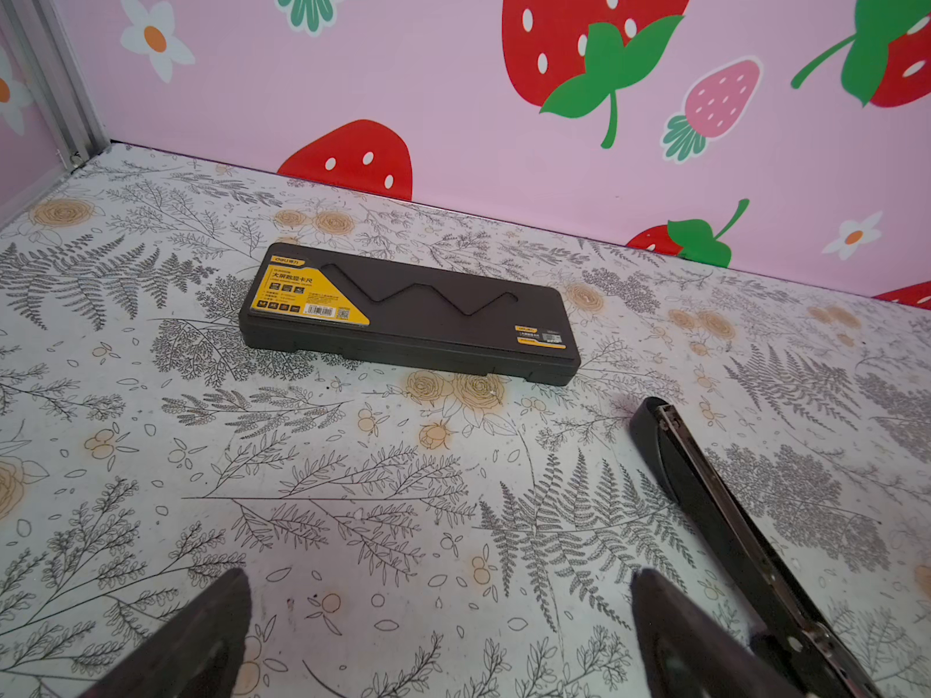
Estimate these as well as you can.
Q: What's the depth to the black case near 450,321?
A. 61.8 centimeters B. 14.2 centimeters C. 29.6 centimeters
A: C.
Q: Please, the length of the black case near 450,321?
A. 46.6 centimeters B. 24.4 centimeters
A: B.
